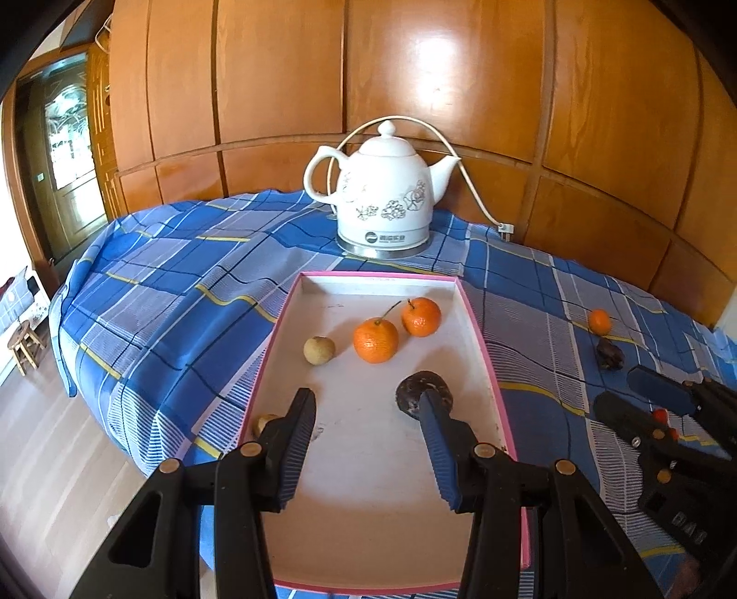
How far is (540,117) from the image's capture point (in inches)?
13.24

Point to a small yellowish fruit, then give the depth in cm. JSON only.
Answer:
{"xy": [319, 350], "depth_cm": 24.3}

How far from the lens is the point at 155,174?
2.322 ft

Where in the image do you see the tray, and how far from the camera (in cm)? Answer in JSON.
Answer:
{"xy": [460, 345], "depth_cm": 27.3}

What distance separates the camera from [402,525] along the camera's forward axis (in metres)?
0.15

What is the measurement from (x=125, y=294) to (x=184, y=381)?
0.991 ft

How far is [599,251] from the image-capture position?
436mm

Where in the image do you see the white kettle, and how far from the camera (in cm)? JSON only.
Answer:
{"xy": [389, 198], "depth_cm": 35.1}

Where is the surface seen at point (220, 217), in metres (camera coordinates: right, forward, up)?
(-0.338, 0.564, 0.241)

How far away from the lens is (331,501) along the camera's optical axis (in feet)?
0.54

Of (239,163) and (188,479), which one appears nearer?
(188,479)

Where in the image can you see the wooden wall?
(461, 69)

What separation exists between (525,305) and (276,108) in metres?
0.64

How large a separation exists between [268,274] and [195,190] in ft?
2.10

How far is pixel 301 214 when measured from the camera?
0.51m

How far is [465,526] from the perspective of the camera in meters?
0.15

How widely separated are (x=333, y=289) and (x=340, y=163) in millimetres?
199

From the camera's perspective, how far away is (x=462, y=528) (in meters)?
0.15

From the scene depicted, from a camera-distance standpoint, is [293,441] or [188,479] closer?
[188,479]

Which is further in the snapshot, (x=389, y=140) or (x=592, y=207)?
(x=592, y=207)

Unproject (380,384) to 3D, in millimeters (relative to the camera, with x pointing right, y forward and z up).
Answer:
(12, 240, -54)
